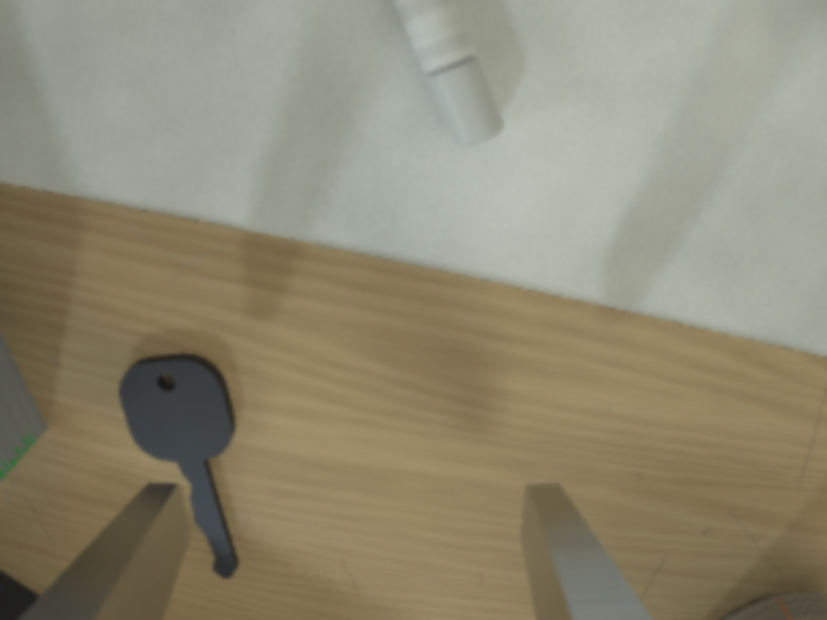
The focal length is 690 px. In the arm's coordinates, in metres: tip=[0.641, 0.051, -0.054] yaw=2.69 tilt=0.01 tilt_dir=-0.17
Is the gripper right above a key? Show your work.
Key: at (184, 432)
Spot straight below the gripper: (359, 449)
Offset right in the image ≈ -0.036 m
Offset up in the image ≈ 0.006 m
Image right, in the arm's axes = (cos(yaw), sin(yaw)) = (cos(2.69), sin(2.69)) = (-0.900, 0.436)
Image up, in the arm's axes = (-sin(yaw), cos(yaw)) = (-0.436, -0.900)
Move = offset right · image right + offset up · image up = -0.036 · (-0.900, 0.436) + 0.006 · (-0.436, -0.900) = (0.030, -0.021) m
Goal = tip + move = (0.641, 0.051) + (0.030, -0.021) = (0.671, 0.030) m
Distance to move = √(0.030² + (-0.021)²) = 0.037 m
Lined up (within 0.02 m)? 0.037 ≥ 0.02, so no
